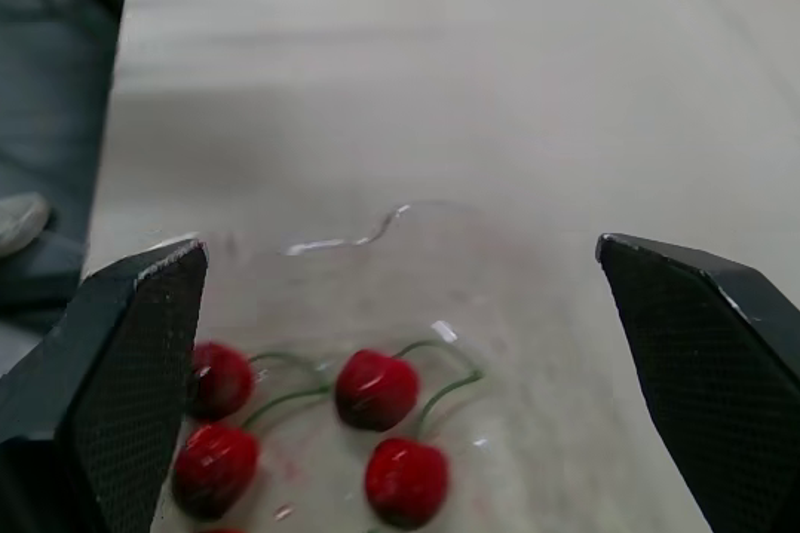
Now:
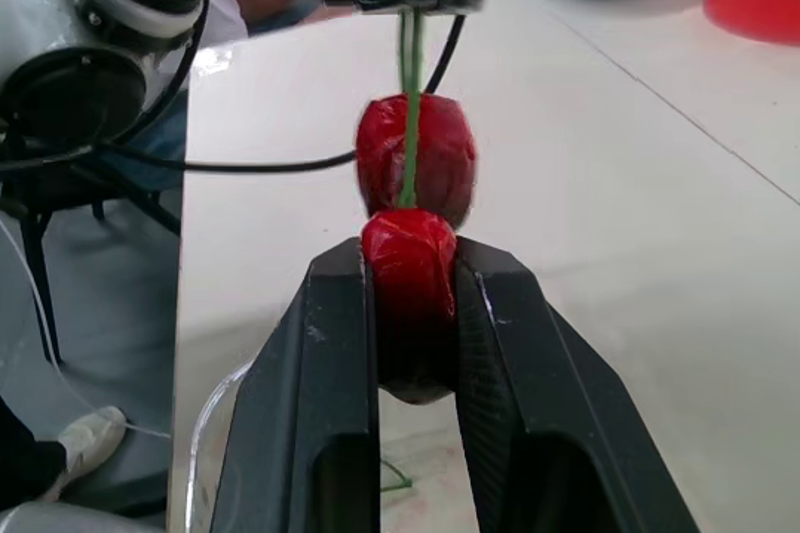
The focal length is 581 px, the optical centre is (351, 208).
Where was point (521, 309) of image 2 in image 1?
on the gripper
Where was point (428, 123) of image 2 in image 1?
moved
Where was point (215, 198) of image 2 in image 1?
[164, 0]
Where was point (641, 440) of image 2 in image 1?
on the gripper
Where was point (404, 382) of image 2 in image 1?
on the gripper
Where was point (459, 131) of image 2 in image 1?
moved
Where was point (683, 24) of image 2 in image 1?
out of view
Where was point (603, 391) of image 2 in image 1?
on the gripper
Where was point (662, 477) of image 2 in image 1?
on the gripper
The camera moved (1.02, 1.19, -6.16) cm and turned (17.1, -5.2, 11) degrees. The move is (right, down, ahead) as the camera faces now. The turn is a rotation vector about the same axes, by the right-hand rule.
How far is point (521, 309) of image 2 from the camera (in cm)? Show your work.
Same point in image 1: it moves with the camera, so can't triangulate
Estimated depth ≈ 7.0 cm
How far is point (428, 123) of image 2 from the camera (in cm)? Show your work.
Same point in image 1: it moved, so can't triangulate
Estimated depth ≈ 10.0 cm
